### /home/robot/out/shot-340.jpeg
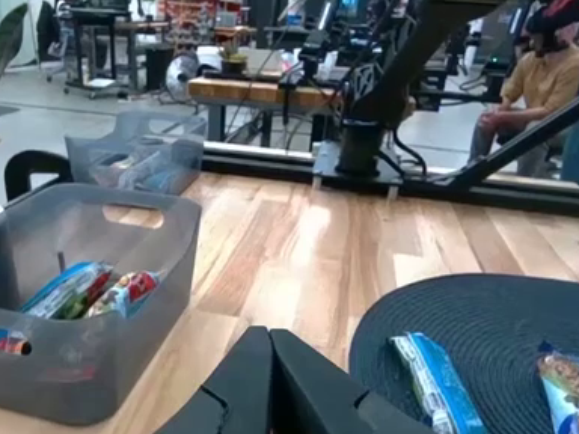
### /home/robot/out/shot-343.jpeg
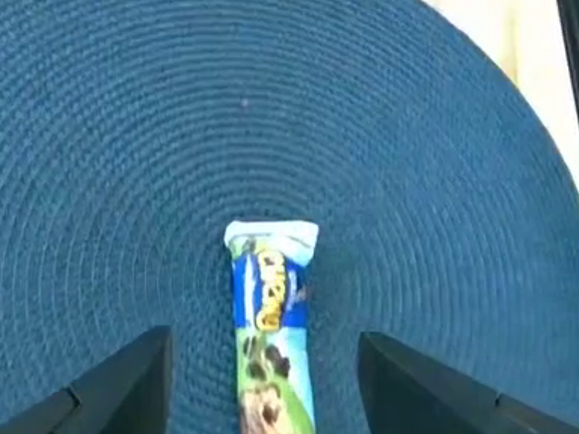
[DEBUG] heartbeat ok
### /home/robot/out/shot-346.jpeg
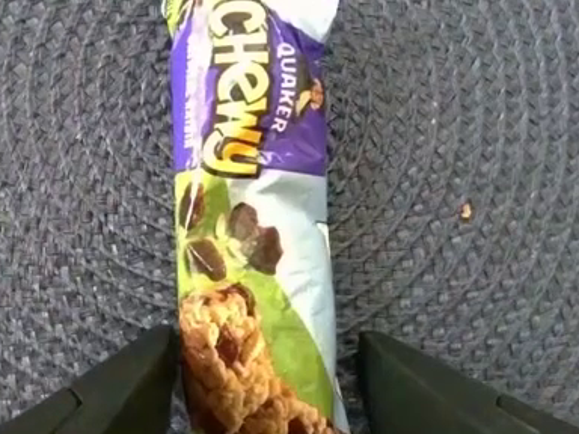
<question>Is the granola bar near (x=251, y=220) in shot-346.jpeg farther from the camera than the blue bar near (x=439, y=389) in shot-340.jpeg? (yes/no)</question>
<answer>no</answer>
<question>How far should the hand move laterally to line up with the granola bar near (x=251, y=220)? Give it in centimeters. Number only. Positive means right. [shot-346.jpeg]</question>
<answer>-0.6</answer>
